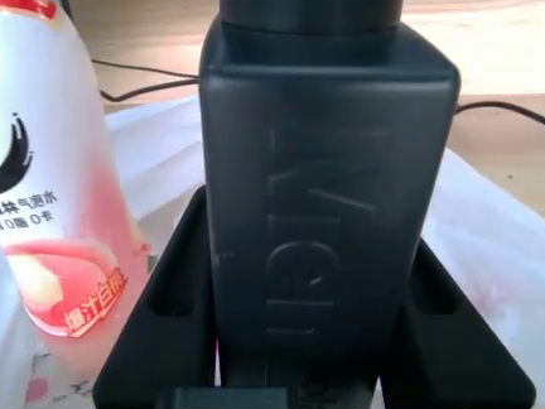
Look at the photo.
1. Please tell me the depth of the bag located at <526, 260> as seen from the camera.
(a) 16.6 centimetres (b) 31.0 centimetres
a
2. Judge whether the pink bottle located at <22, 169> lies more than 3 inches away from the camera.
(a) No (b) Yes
b
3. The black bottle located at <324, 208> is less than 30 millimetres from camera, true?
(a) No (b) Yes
a
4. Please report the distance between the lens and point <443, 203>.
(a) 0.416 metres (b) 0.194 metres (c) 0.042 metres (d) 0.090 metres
b
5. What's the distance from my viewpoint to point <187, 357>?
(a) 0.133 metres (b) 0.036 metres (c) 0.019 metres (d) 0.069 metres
d
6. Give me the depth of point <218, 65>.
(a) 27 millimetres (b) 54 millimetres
b
